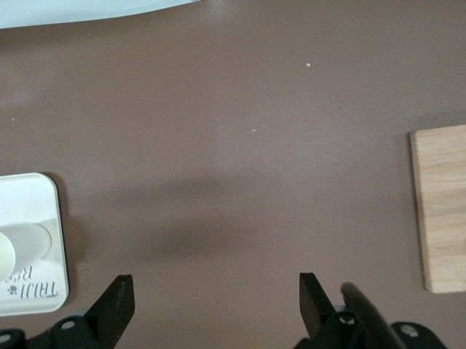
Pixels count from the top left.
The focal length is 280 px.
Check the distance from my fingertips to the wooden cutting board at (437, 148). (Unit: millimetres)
397 millimetres
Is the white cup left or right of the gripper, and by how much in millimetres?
281 millimetres to the left
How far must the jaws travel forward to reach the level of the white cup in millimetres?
224 millimetres
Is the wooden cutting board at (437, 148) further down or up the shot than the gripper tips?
up
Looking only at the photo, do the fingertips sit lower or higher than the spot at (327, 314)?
higher
